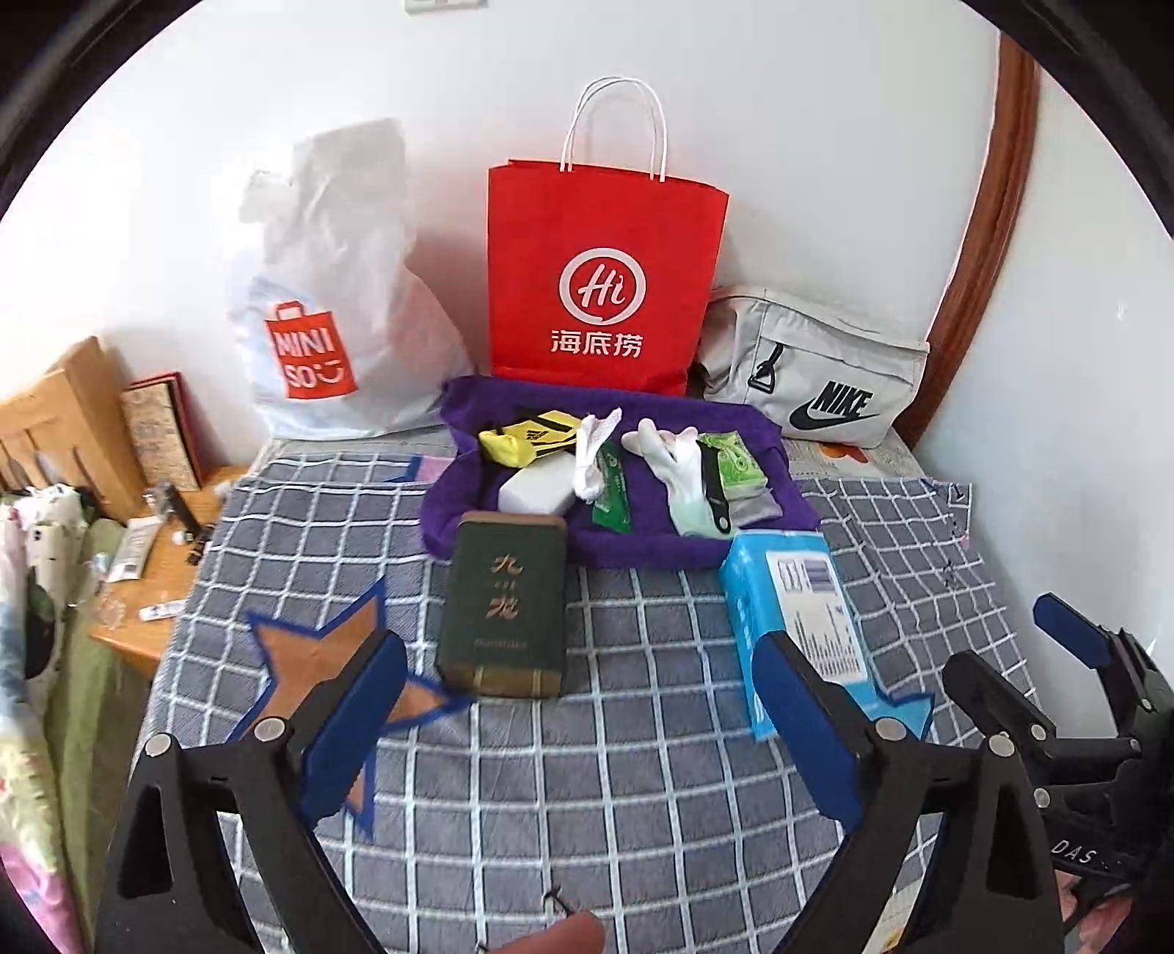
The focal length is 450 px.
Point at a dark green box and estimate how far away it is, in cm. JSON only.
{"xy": [507, 610], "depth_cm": 26.9}
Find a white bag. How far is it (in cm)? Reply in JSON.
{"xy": [331, 309], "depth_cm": 30.4}
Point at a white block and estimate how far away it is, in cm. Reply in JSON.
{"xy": [536, 491], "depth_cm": 37.3}
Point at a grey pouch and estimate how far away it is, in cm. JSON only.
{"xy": [815, 368], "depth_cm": 46.1}
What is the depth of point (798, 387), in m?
0.476
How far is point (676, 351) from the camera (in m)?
0.462
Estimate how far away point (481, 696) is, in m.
0.288
